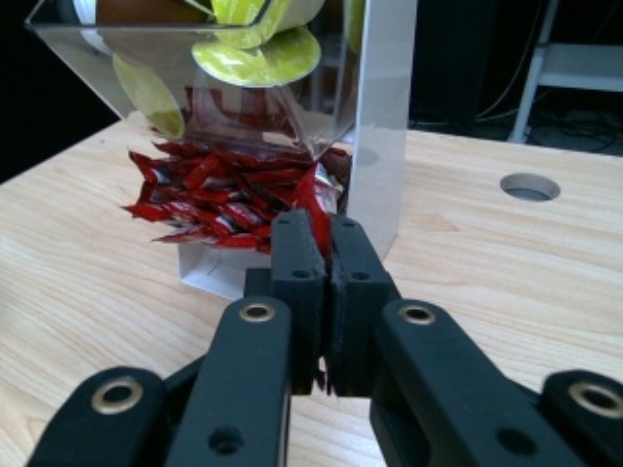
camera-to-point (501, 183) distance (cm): 42.2
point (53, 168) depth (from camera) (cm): 51.0
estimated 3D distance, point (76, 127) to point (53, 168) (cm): 79.7
